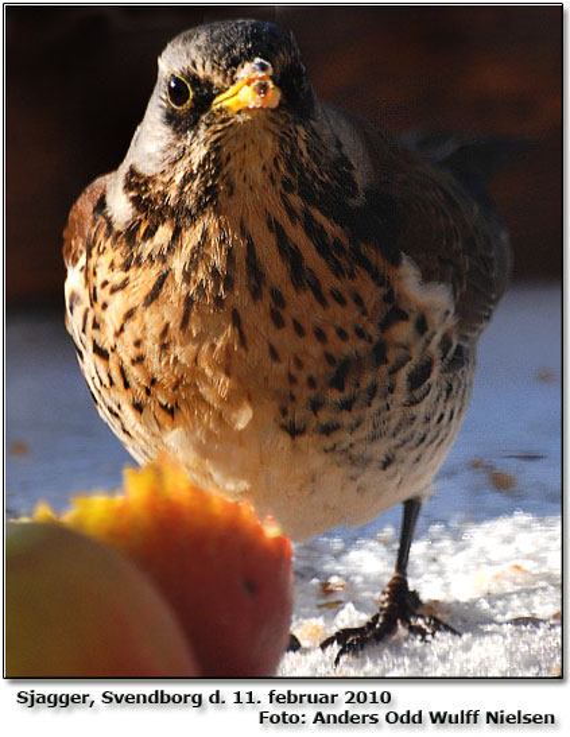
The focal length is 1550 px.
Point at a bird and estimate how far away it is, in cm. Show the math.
Location: (285, 294)
Edge pixels: (182, 35), (414, 633)
Apparent size = sqrt((414 - 182)^2 + (633 - 35)^2) = 641 px
Real size: about 17.5 cm
Depth = focal length * real size / apparent size = 1550 * 17.5 / 641 = 42.3 cm
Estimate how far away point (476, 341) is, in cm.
46.5
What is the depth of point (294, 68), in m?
0.383
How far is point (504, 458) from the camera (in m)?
0.476
